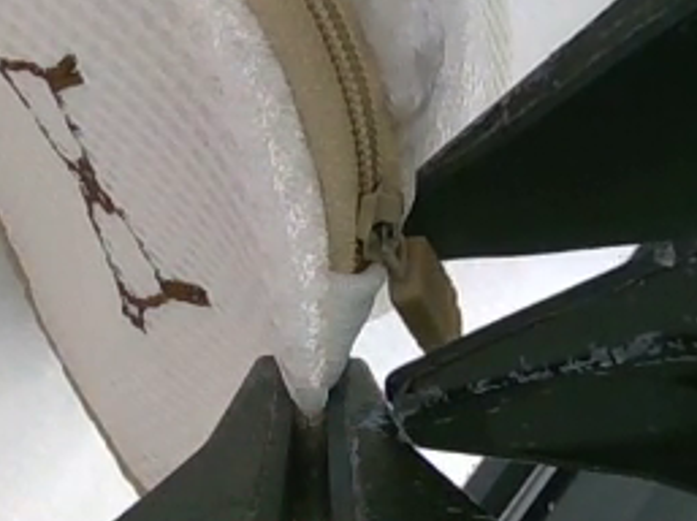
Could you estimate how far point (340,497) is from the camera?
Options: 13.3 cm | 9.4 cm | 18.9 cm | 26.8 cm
9.4 cm
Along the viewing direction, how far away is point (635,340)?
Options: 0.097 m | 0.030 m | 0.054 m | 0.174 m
0.097 m
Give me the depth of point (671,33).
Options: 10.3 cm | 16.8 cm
10.3 cm
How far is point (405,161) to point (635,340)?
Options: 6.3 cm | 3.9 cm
3.9 cm
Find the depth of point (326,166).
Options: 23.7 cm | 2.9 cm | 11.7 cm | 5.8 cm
11.7 cm
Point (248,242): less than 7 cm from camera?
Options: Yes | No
No
